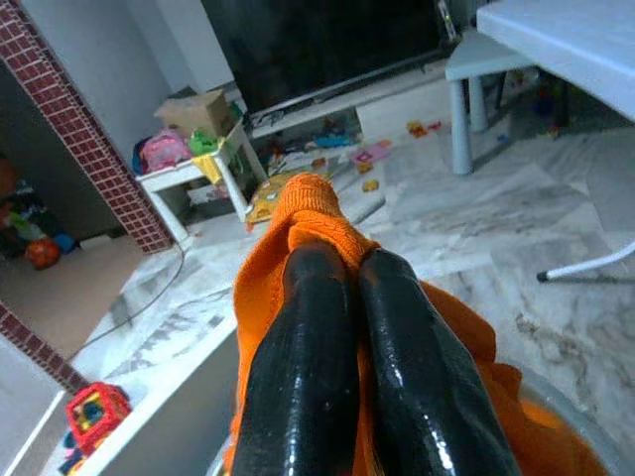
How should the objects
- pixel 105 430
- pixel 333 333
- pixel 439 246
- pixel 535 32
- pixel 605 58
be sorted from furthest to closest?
pixel 439 246, pixel 105 430, pixel 535 32, pixel 605 58, pixel 333 333

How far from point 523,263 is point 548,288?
4.28 inches

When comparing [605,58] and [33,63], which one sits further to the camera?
[33,63]

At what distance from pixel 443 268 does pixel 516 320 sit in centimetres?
27.5

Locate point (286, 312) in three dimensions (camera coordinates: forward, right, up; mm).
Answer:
(66, -6, -12)

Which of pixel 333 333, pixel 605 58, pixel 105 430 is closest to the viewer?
pixel 333 333

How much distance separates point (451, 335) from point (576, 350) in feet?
3.39

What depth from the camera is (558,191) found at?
1.33 metres

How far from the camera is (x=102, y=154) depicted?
5.467 feet

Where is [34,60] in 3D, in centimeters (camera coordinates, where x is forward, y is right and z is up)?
(147.2, -107.7, 66.9)

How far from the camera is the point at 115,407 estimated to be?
1062 mm

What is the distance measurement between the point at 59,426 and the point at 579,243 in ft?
5.32

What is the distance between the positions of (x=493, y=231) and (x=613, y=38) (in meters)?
0.86

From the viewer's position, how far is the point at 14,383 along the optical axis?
1104 millimetres

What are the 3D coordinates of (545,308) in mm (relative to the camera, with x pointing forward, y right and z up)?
(1006, 564, -176)

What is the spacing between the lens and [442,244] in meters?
1.31

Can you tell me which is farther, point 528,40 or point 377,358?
point 528,40

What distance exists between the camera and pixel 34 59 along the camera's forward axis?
1.47m

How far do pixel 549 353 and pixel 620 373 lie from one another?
13.4cm

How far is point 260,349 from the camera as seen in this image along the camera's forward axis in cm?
6.6

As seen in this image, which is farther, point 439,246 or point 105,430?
point 439,246

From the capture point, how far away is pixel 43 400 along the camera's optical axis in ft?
3.83

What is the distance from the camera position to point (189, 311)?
145.3 centimetres
